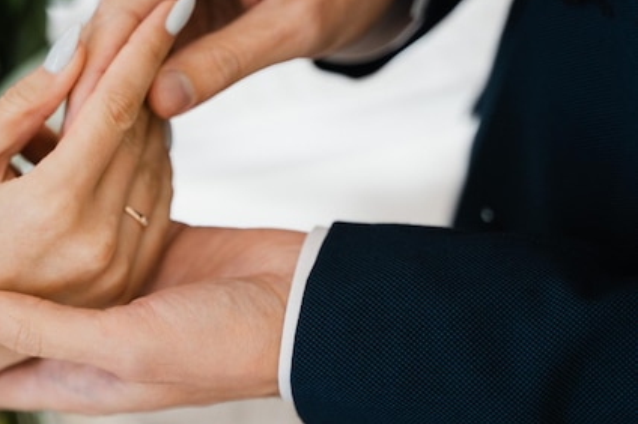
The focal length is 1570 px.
What is the distance between the camera and the white dress shirt cuff at [295, 308]?
=> ~26.2 inches
